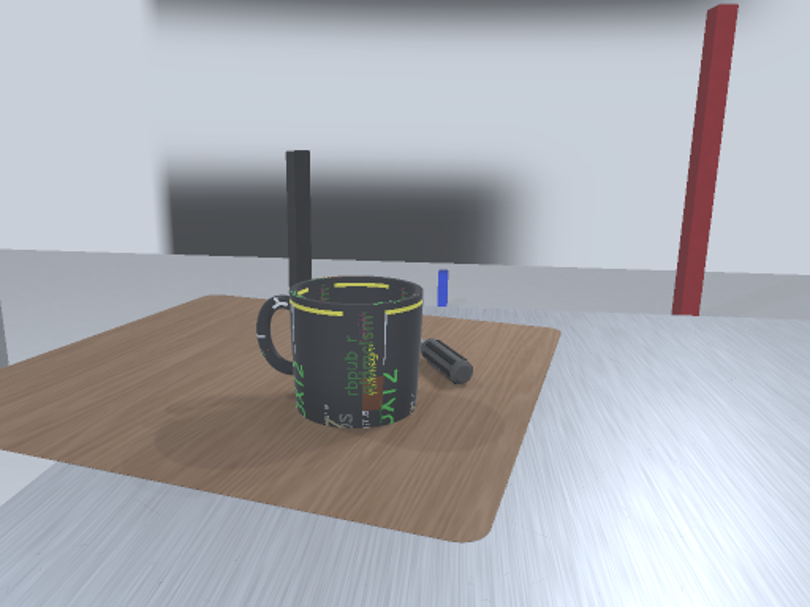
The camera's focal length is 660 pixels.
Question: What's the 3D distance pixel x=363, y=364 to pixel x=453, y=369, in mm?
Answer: 106

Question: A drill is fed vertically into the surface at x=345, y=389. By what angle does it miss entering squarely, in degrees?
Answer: 87

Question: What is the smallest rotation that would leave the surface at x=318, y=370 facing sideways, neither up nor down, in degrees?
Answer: 3

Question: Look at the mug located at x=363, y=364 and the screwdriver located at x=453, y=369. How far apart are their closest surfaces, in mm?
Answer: 34

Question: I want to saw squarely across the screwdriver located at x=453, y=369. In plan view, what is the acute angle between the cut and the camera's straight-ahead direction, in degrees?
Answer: 70

